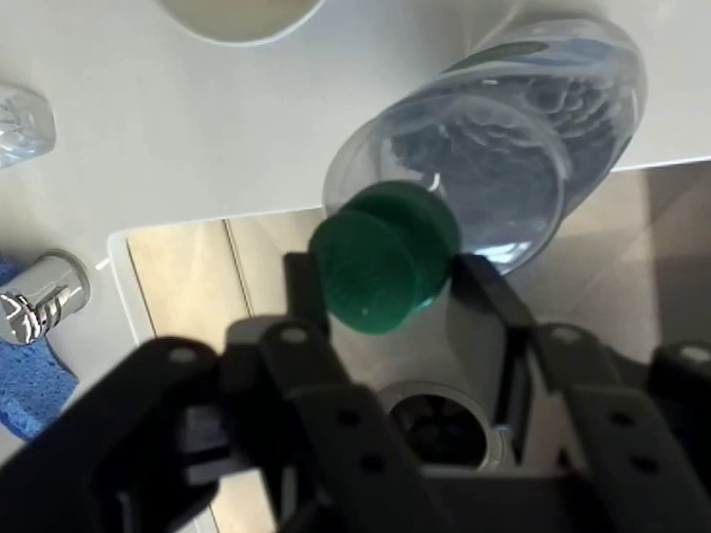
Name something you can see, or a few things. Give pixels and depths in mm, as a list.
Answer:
- chrome knob (40, 296): 451 mm
- blue sponge (25, 362): 478 mm

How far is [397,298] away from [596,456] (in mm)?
72

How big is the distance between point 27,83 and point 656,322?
0.468 m

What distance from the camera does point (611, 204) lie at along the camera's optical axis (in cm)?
55.5

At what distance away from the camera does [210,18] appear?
284 millimetres

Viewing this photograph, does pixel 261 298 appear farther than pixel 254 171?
Yes

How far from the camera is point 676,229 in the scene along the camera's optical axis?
0.552 metres

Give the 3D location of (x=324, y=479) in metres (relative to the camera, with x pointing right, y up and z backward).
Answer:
(-0.004, -0.024, -0.087)

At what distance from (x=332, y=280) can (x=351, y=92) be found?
0.799ft

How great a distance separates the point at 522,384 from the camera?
0.133 metres

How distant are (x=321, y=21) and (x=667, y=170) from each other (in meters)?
0.281

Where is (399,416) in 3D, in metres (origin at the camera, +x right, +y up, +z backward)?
(0.038, -0.136, -0.702)

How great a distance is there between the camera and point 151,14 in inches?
15.64

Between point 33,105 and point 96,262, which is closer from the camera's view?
point 33,105

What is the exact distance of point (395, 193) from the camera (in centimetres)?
17.1

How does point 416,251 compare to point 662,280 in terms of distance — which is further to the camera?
point 662,280

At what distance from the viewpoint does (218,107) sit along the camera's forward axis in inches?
16.18

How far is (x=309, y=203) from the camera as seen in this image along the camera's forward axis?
42.1cm
